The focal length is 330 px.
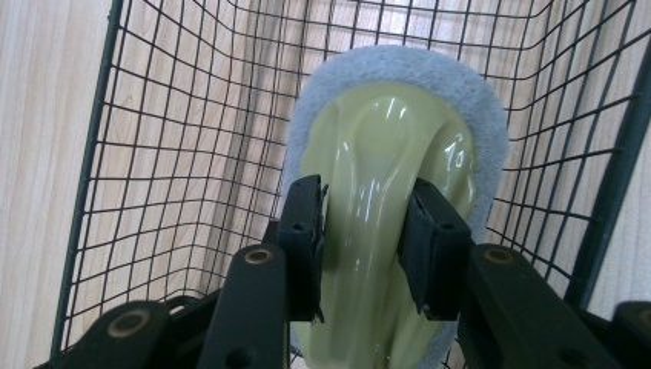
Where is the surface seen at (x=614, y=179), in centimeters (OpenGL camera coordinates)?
(5.8, 0.1, -6.6)

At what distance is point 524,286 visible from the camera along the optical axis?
6.0cm

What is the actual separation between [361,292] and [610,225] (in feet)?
0.186

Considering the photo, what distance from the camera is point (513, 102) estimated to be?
0.146m

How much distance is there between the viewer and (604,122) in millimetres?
138

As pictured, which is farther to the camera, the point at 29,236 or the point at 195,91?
the point at 29,236

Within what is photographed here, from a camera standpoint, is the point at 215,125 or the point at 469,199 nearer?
the point at 469,199

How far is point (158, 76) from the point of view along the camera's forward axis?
0.641 ft

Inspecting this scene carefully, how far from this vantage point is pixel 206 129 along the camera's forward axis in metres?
0.187

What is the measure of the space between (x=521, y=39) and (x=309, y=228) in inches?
5.30

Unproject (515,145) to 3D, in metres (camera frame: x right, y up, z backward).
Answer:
(0.084, 0.018, -0.147)

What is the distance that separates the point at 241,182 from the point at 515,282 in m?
0.149

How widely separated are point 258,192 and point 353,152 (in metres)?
0.101

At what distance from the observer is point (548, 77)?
14.3cm

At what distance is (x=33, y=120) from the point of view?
0.746 feet

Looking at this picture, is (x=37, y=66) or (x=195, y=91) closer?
(x=195, y=91)

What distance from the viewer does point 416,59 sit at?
4.45 inches
